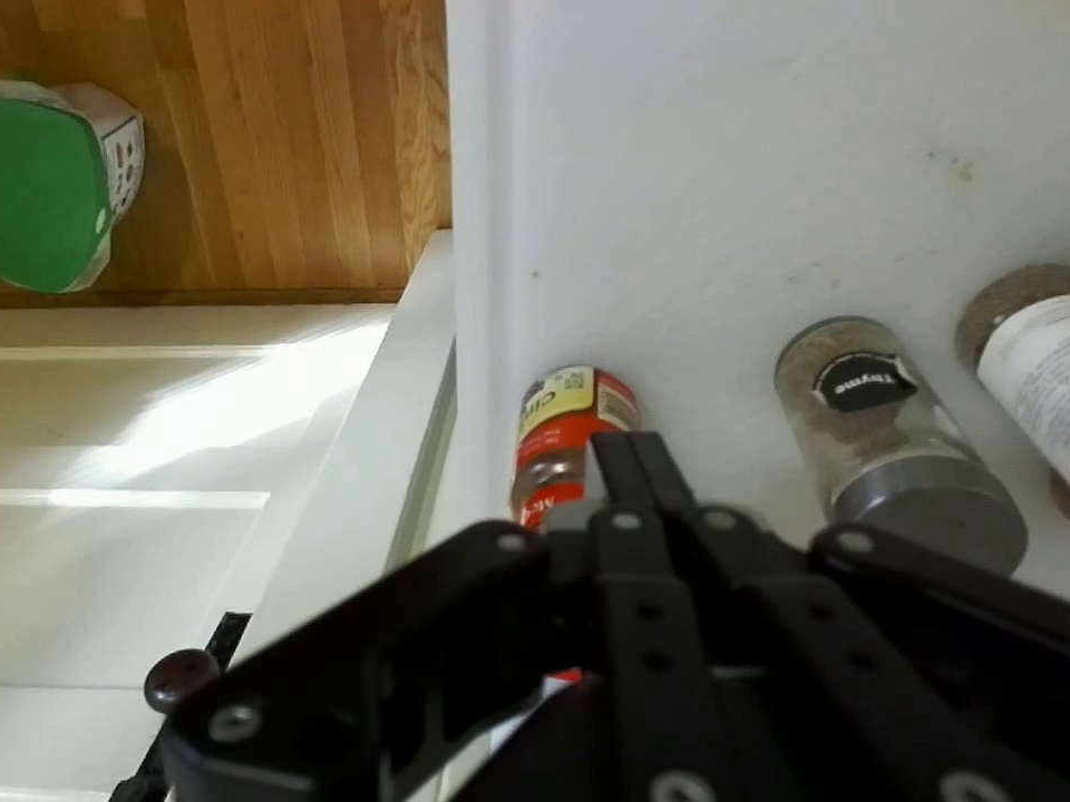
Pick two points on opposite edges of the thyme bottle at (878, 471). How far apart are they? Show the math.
Real span ~ 4.3 cm
Edges: (823, 512), (952, 419)
Span in pixels = sqrt((952 - 823)**2 + (512 - 419)**2) = 159 px
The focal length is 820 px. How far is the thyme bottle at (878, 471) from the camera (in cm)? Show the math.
Distance from the camera = focal length * real span / span in pixels = 820 * 4.3 / 159 = 22.2 cm
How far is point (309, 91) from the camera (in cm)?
120.8
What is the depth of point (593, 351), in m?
0.297
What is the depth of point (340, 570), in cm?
62.0
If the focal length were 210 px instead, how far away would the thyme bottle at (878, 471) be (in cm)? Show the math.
Distance from the camera = focal length * real span / span in pixels = 210 * 4.3 / 159 = 5.7 cm
